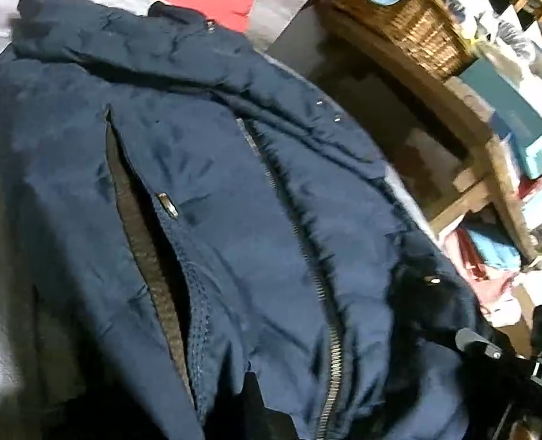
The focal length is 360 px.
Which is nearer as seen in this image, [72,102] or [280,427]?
[280,427]

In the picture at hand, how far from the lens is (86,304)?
4.01 inches

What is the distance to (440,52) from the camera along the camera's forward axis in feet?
2.75

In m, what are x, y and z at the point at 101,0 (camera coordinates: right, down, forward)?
(-0.255, -0.392, 0.470)

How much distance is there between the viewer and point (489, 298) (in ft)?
3.54

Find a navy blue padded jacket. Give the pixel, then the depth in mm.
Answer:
[218,197], 239 mm

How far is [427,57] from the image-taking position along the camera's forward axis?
85.3cm

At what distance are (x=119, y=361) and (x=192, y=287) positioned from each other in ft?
0.13

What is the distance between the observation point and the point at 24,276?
14.5 centimetres

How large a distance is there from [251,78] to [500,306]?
1.23 metres

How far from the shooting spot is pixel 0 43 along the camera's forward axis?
237 mm

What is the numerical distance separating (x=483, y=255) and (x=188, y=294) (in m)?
1.35

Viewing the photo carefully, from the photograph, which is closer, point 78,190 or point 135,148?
point 78,190

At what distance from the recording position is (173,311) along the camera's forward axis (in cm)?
11.6

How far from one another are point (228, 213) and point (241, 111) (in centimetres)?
15.7

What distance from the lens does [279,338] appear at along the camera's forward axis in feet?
0.63

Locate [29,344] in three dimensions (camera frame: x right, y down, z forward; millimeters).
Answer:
(-109, 53, 126)
